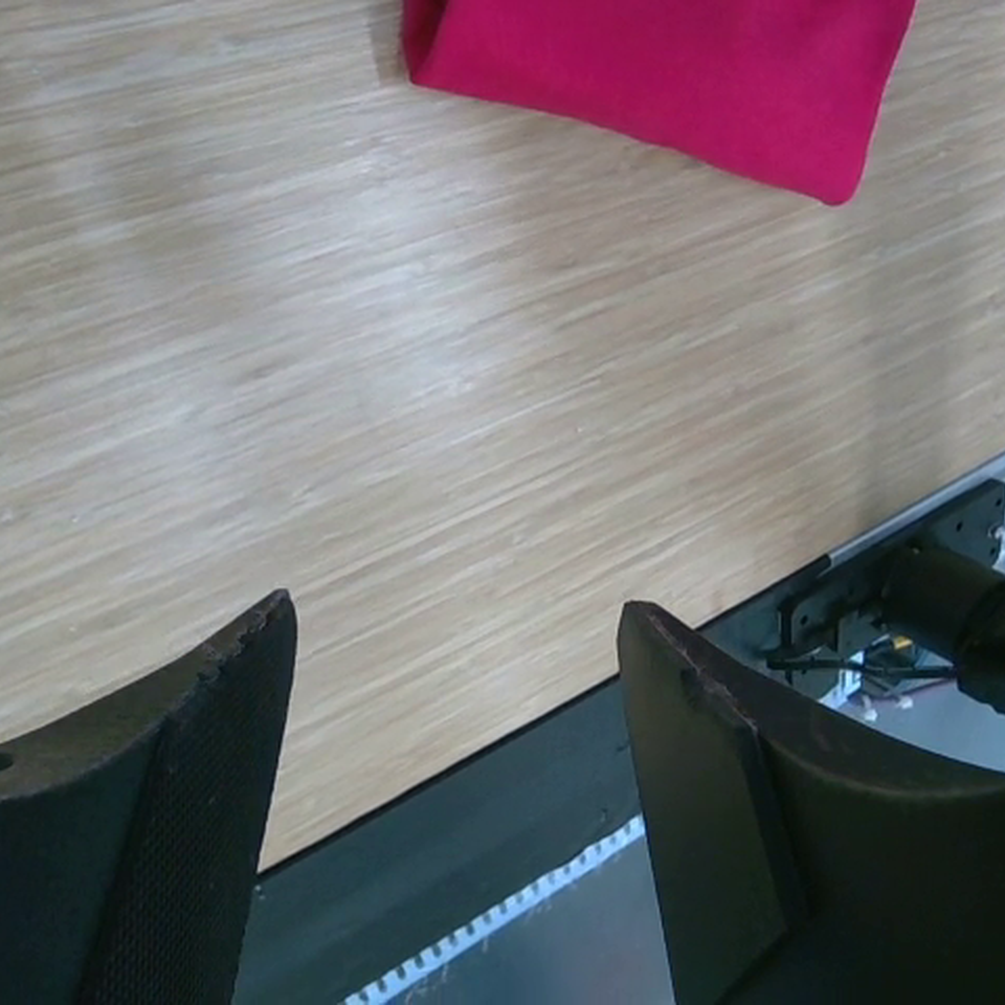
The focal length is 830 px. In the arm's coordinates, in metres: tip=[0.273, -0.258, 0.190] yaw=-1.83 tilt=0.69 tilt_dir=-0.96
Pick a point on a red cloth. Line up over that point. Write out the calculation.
Red cloth: pixel (765, 88)
Spot straight below the gripper: (236, 399)
Gap right in the image ≈ 0.202 m
Gap up in the image ≈ 0.107 m
Image right, in the arm's axes = (cos(yaw), sin(yaw)) = (cos(-1.83), sin(-1.83)) = (-0.256, -0.967)
Image up, in the arm's axes = (-sin(yaw), cos(yaw)) = (0.967, -0.256)
Move = gap right × image right + gap up × image up = 0.202 × (-0.256, -0.967) + 0.107 × (0.967, -0.256) = (0.052, -0.223) m
Target = tip + move = (0.273, -0.258) + (0.052, -0.223) = (0.325, -0.481) m
Length of the move = √(0.052² + (-0.223)²) = 0.229 m
Lined up already (within 0.02 m)? 0.229 ≥ 0.02, so no
